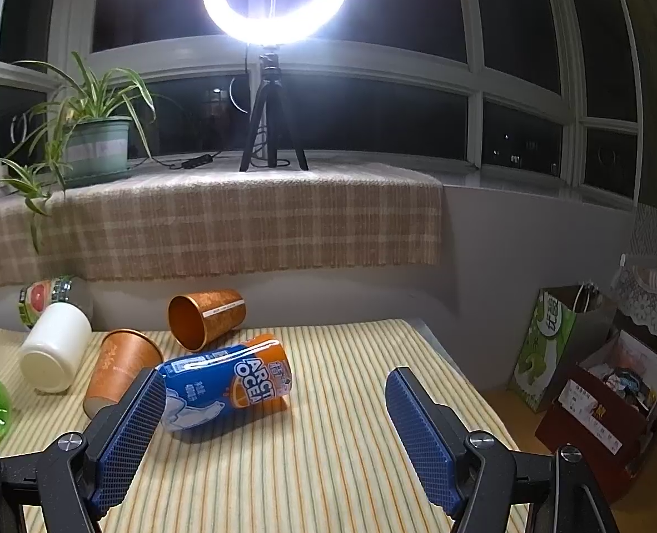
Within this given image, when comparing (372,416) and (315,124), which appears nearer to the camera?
(372,416)

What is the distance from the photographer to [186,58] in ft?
3.055

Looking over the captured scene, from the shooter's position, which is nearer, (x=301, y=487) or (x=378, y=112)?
(x=301, y=487)

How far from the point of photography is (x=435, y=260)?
0.508 metres

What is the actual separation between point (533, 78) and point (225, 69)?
140.2 centimetres

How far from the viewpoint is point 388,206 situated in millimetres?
475

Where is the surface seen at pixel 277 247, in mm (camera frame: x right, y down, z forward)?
(-69, -26, 460)

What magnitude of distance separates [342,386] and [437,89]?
128.1 centimetres

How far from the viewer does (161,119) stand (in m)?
1.033

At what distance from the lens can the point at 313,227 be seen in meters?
0.462

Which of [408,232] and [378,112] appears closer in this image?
[408,232]

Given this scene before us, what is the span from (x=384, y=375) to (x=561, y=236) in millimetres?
513

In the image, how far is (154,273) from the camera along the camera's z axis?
0.428m

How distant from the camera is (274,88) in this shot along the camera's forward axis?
485 mm

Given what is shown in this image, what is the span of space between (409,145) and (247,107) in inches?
24.86

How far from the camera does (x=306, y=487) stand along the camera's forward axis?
22.5 cm

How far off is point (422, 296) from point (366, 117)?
884 mm

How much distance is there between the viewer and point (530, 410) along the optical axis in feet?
2.017

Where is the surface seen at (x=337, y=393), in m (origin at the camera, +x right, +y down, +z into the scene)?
(0.011, 0.130, 0.335)

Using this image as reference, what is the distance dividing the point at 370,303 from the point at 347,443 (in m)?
0.274

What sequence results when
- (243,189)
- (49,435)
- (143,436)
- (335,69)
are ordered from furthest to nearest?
(335,69) → (243,189) → (49,435) → (143,436)

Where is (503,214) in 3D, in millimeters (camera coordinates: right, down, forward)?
(305, -91, 534)

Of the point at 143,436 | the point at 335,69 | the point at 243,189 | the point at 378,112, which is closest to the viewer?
the point at 143,436
